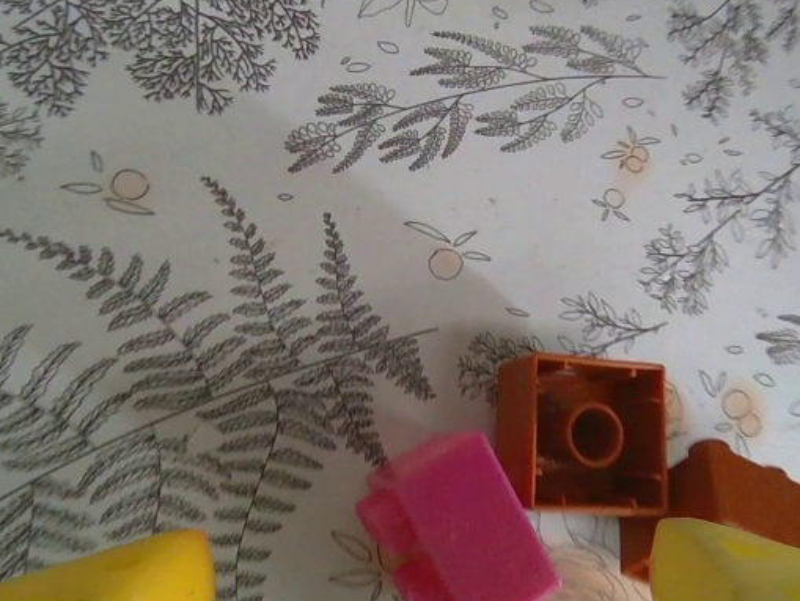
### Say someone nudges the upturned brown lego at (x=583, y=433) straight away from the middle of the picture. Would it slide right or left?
right

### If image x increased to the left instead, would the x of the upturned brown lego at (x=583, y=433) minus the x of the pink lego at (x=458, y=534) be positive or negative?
negative

